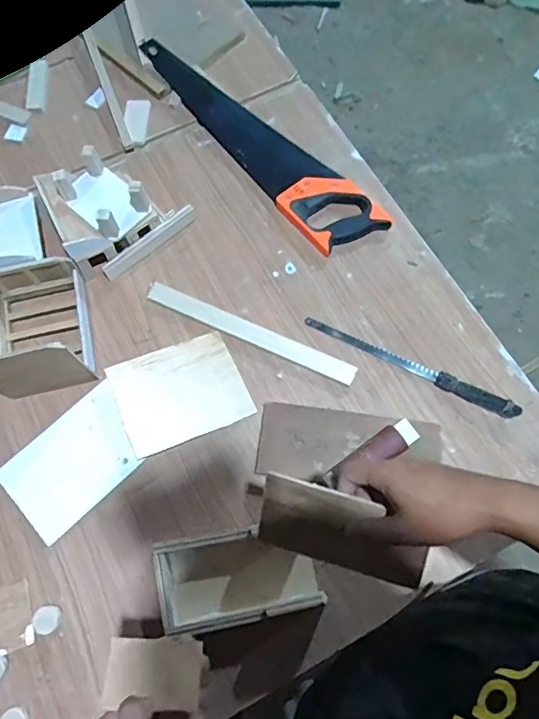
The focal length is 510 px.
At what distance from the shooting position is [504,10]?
73.59 inches

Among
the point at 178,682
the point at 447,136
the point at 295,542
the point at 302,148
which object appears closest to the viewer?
the point at 178,682

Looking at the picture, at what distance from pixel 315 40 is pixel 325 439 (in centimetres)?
173.6

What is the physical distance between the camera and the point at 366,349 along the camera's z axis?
71.3cm

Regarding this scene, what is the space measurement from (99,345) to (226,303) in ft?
0.621

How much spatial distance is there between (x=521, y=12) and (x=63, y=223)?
1.948 metres

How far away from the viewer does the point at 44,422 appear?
693 mm

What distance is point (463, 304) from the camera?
72.4cm

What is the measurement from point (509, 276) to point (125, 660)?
4.865 ft

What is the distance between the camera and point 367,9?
75.06 inches

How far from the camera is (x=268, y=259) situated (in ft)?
2.513

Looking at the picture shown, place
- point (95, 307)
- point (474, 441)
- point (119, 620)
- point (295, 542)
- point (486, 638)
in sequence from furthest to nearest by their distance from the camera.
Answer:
point (95, 307)
point (474, 441)
point (119, 620)
point (295, 542)
point (486, 638)

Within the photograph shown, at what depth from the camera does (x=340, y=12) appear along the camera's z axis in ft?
6.200

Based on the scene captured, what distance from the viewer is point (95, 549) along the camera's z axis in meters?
0.630

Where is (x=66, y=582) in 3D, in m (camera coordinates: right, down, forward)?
(-0.245, 0.269, 0.617)

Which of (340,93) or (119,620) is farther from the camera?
(340,93)

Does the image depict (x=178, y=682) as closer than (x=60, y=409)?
Yes

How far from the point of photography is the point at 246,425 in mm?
677

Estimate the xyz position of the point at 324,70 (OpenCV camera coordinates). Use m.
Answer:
(0.196, -1.022, 1.807)

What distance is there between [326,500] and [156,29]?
34.58 inches

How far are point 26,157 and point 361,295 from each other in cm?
58.7

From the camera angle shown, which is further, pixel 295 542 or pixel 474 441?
pixel 474 441

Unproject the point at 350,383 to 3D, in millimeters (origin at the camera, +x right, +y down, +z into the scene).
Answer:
(110, 32, 692)
